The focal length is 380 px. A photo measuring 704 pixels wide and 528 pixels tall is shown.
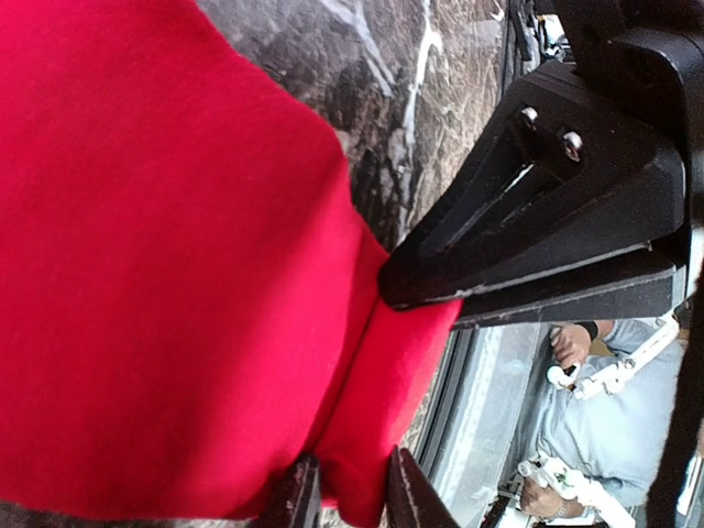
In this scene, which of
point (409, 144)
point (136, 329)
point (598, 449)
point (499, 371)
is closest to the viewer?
point (136, 329)

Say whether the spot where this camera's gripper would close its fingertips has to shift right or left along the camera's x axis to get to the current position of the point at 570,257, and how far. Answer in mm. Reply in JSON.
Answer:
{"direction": "right", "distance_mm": 46}

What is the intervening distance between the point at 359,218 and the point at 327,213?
0.061 feet

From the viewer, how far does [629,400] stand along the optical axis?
70.9cm

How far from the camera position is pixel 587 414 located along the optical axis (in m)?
0.758

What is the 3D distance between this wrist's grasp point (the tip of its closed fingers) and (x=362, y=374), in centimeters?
2.4

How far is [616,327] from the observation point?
0.843 m

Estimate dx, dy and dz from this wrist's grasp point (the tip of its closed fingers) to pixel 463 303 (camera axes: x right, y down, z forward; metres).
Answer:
(0.030, -0.042, 0.006)

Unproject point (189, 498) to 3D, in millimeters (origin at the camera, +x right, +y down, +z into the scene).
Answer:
(-29, 44, 59)

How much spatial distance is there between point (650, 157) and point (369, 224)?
76 millimetres

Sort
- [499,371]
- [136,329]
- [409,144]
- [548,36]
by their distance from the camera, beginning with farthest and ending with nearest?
[548,36] > [499,371] > [409,144] > [136,329]

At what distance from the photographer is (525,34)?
0.946ft

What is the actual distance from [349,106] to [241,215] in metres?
0.050

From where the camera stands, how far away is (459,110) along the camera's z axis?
16.6cm

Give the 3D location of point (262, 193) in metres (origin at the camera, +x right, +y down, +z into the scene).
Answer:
(-0.015, -0.013, 0.067)

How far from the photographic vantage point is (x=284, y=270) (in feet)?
0.234

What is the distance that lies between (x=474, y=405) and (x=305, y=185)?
0.746ft

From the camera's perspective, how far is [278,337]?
72 millimetres

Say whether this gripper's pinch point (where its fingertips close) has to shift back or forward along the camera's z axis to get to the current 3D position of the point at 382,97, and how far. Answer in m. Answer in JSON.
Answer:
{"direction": "forward", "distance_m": 0.017}

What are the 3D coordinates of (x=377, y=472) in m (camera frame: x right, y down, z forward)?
(0.008, 0.050, 0.081)

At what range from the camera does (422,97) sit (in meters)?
0.132

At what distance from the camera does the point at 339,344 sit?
92mm

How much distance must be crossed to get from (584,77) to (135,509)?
143 mm

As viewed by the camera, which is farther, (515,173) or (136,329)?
(515,173)

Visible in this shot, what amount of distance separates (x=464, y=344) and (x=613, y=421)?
2.787 ft

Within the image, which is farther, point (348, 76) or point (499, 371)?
point (499, 371)
